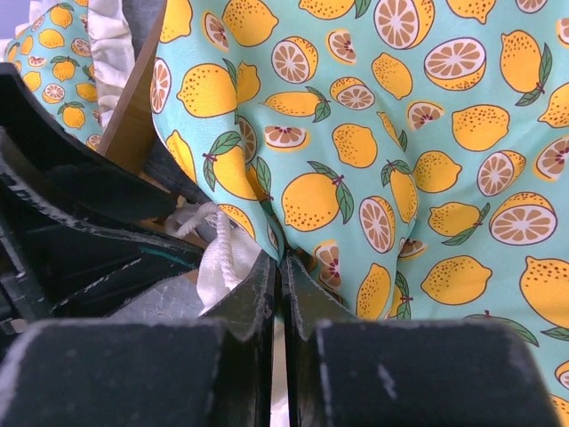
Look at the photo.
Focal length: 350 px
Query: Along the viewing direction, how far away is the surface at 29,48? A rough figure will do.
Result: Close to 13 inches.
Query: Depth estimate for the surface at 140,92, please. A rough figure will do.
Result: 9 inches or so.
Query: please estimate depth for the surface at 245,181
A rough figure will do.
Result: About 5 inches.
Query: Identify whichever of the surface at 279,185 and the surface at 28,337 lies farther from the camera.
Result: Probably the surface at 279,185.
Query: I want to know how far the surface at 484,50 is from the camera. A rough figure will do.
Result: It's 6 inches away.
Query: Let me know the depth of the surface at 321,58. A rough figure will do.
Result: The depth is 6 inches.
